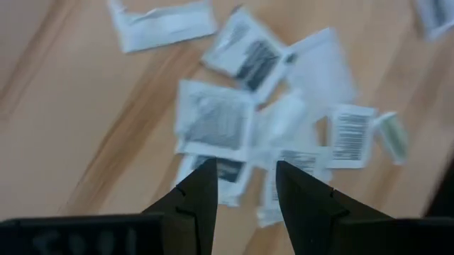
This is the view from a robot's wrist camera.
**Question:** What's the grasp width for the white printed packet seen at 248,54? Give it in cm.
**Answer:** 5.6 centimeters

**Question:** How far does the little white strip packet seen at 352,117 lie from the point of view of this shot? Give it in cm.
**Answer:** 20.1 centimeters

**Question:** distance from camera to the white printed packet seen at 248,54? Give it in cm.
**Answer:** 16.3 centimeters

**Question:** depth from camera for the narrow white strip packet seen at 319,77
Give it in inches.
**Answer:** 7.3 inches

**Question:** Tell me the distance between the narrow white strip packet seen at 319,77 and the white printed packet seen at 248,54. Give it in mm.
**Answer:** 65 millimeters

